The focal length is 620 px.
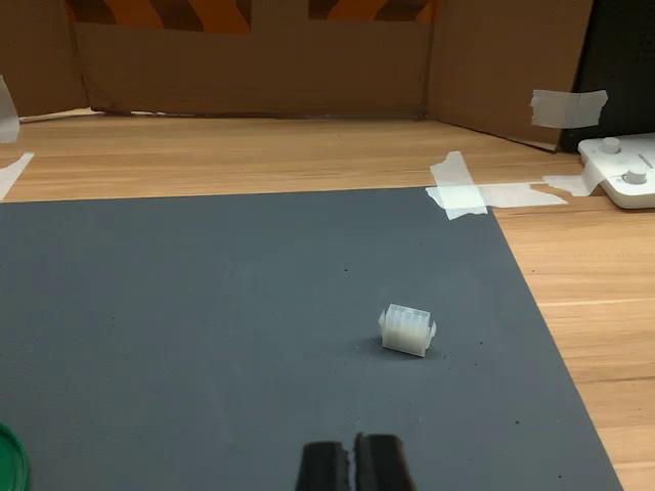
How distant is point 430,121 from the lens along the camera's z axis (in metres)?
0.58

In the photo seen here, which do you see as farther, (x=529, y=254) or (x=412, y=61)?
(x=412, y=61)

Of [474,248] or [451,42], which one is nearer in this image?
[474,248]

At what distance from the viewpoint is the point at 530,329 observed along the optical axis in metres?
0.36

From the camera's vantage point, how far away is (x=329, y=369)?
0.34 m

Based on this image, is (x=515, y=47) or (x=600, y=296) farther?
(x=515, y=47)

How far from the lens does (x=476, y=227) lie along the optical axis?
439 millimetres

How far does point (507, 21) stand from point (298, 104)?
19.6 cm

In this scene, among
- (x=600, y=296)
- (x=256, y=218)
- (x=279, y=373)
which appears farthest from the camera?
(x=256, y=218)

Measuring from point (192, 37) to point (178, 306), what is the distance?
27.7 cm

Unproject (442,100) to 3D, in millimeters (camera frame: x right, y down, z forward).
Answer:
(103, -132, 564)

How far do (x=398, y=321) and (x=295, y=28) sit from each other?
31.1 centimetres

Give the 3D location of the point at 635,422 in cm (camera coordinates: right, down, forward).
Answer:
(15.1, 8.7, 31.0)

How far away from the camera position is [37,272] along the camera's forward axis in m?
0.41

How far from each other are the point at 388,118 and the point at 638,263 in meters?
0.26

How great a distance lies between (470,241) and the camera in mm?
426

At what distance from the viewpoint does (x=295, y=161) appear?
1.707 ft

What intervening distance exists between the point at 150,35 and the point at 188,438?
379mm

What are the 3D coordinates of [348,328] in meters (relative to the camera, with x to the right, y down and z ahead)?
(0.011, 0.048, 0.362)

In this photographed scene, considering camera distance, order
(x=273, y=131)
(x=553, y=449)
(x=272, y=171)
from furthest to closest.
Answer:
(x=273, y=131) → (x=272, y=171) → (x=553, y=449)

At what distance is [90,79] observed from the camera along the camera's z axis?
575 millimetres

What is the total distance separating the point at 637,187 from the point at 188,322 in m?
0.33

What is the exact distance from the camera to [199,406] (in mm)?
320
